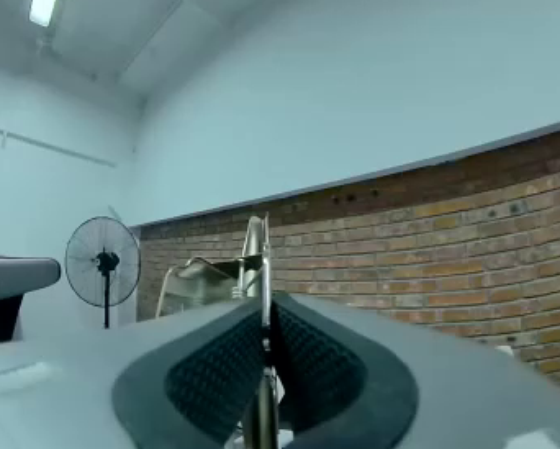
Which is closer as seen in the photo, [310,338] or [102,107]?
[310,338]

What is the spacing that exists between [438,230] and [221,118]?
1536 mm

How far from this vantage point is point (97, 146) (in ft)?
7.797

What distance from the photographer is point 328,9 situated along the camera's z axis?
1147mm

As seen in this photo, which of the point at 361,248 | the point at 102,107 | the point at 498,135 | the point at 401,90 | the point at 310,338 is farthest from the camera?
the point at 102,107

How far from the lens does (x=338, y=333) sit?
86 mm

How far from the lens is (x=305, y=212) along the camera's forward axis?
4.399 ft

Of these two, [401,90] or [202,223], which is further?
[202,223]

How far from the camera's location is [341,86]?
1.086 meters

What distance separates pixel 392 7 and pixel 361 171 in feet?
2.991

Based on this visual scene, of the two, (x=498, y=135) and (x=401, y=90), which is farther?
(x=401, y=90)

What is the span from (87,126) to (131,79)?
0.830 metres

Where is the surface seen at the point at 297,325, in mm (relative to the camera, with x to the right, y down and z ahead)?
(7, 40, 99)

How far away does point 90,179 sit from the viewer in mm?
2328

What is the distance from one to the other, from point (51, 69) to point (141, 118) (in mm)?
1321

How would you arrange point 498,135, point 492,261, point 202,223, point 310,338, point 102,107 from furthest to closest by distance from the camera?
point 102,107 → point 202,223 → point 492,261 → point 498,135 → point 310,338

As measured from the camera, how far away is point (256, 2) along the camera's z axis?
5.268ft

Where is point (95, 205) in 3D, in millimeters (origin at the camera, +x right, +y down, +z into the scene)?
(-2048, -131, 2368)

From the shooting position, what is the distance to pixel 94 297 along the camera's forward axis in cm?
210.3

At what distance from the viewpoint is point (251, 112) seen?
1474mm

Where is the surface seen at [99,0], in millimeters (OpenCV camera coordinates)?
(-1700, -1972, 1348)

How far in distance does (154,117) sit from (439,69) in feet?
9.298

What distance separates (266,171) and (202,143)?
75.9 cm
